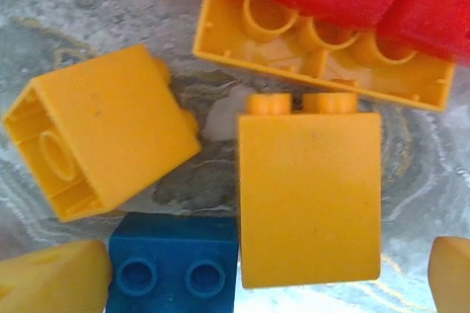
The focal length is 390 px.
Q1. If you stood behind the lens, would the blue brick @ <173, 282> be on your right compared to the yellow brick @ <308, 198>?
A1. no

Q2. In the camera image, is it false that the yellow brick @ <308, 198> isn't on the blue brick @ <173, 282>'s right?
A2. yes

